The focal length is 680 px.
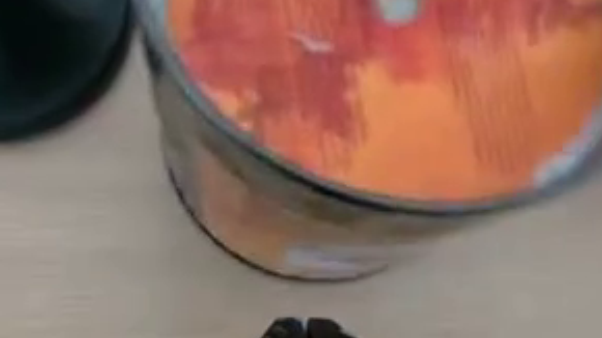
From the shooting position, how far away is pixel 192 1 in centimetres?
9.7

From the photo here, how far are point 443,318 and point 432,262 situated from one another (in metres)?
0.014

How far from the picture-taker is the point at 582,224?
0.590ft

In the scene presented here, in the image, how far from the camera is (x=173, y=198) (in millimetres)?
166

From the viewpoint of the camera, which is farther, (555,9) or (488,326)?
(488,326)

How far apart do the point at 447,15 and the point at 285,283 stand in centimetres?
8.5

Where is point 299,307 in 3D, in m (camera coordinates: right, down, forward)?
(-0.001, 0.034, 0.163)

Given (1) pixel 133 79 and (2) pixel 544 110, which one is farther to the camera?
(1) pixel 133 79

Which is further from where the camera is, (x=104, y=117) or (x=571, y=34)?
(x=104, y=117)

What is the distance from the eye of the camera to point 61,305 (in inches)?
6.10

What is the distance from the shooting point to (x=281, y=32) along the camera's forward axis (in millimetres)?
97

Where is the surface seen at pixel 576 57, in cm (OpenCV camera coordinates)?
(3.8, -1.5, 9.9)

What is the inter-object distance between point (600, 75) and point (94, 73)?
0.113m

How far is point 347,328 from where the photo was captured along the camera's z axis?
16.4cm

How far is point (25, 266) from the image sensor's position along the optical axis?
156 millimetres

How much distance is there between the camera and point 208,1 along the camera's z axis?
97 millimetres
